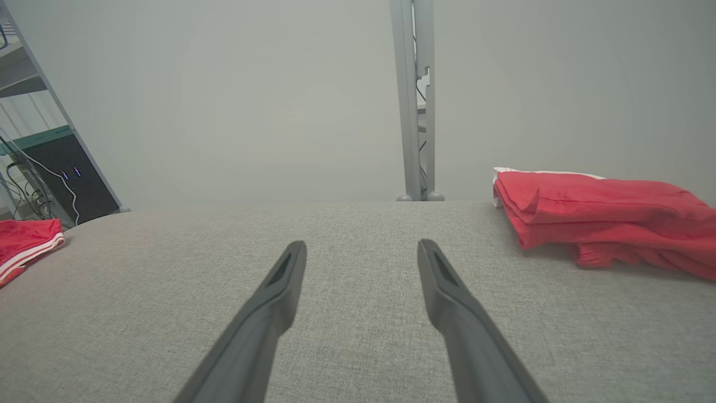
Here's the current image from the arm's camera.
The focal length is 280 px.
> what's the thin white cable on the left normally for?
A cable like that normally carries power or data between devices.
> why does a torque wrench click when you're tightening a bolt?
It clicks to signal that the set torque has been reached, so you know to stop tightening.
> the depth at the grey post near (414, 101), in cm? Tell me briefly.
Approximately 55.5 centimeters.
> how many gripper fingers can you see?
There are two gripper fingers in view.
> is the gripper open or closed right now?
Open, nothing held
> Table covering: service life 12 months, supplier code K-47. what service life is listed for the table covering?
12 months
